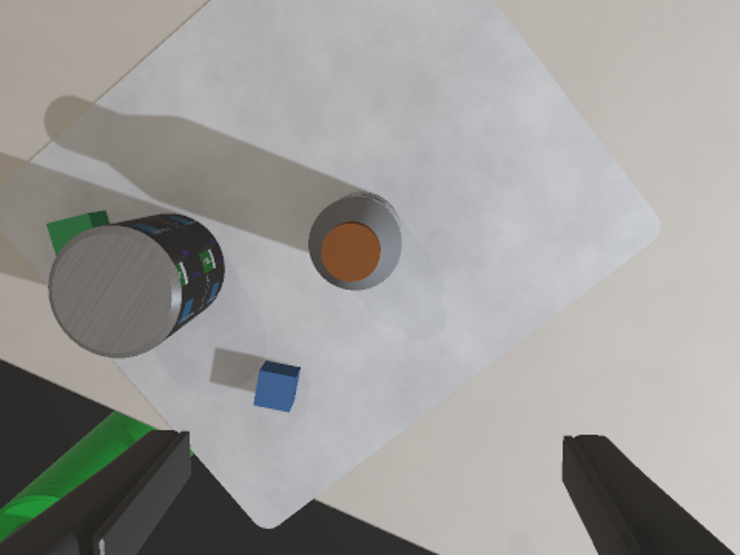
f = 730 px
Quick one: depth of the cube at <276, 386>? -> 0.489 meters.
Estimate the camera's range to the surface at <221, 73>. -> 0.484 meters.
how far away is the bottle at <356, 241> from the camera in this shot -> 0.370 meters.
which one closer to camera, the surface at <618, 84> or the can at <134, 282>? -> The can at <134, 282>.
